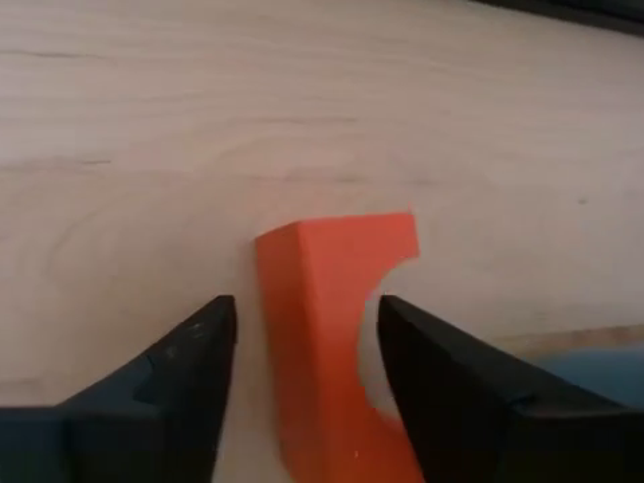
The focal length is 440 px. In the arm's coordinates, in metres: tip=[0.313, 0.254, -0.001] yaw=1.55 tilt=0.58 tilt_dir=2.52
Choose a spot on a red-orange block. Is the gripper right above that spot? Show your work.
Red-orange block: pixel (332, 334)
Spot straight below the gripper: (301, 321)
Gap right in the image ≈ -0.001 m
Gap up in the image ≈ -0.001 m
Image right, in the arm's axes = (cos(yaw), sin(yaw)) = (cos(1.55), sin(1.55)) = (0.021, 1.000)
Image up, in the arm's axes = (-sin(yaw), cos(yaw)) = (-1.000, 0.021)
Move = gap right × image right + gap up × image up = -0.001 × (0.021, 1.000) + (-0.001) × (-1.000, 0.021) = (0.001, -0.001) m
New position = tip + move = (0.313, 0.254) + (0.001, -0.001) = (0.314, 0.253) m
Length of the move = √(0.001² + (-0.001)²) = 0.001 m
Lined up (within 0.02 m)? 0.001 < 0.02, so yes
